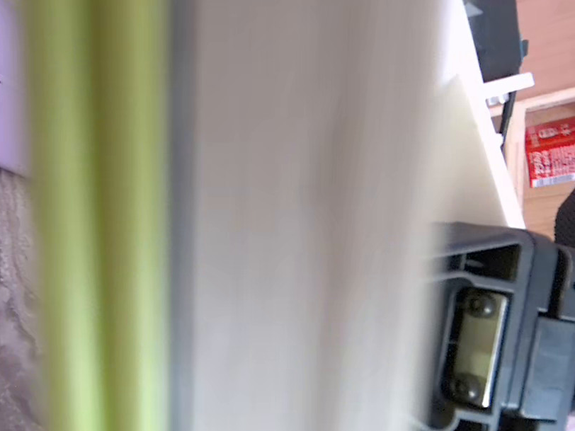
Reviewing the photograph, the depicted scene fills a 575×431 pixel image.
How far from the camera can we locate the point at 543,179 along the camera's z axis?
608 millimetres

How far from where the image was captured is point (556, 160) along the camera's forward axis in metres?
0.60

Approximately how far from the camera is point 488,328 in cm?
13.8

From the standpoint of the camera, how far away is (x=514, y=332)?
138 millimetres

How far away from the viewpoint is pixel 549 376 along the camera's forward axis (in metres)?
0.15

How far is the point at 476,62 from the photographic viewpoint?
176 millimetres

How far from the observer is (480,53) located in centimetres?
17.7

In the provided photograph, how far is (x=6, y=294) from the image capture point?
0.18 metres

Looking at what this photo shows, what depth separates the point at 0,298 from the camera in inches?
6.83
